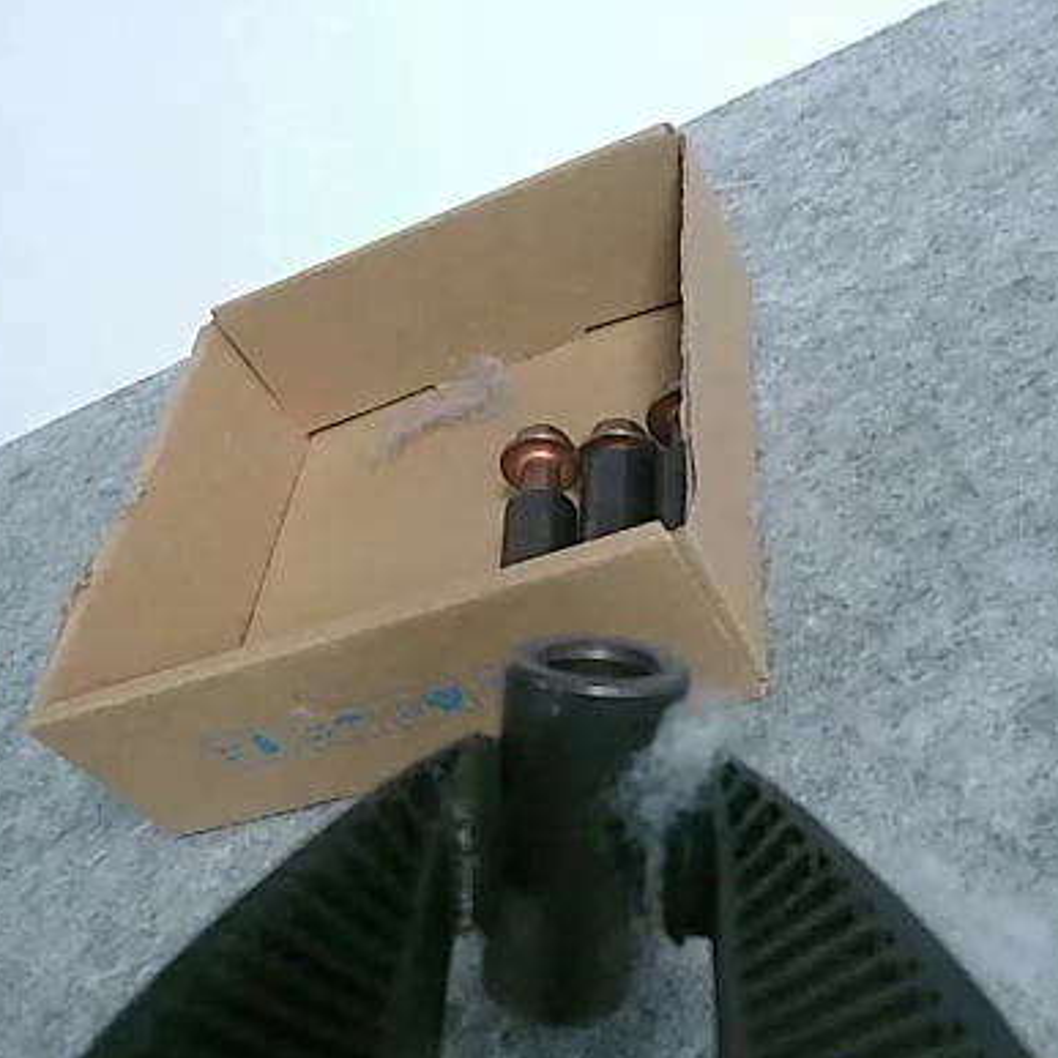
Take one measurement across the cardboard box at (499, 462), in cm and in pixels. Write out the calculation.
Physical size ~ 15.6 cm
Edge pixels: (92, 565), (749, 400)
Apparent size = sqrt((749 - 92)**2 + (565 - 400)**2) = 677 px
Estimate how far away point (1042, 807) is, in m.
0.20
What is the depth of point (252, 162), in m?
0.43
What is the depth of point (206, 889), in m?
0.27
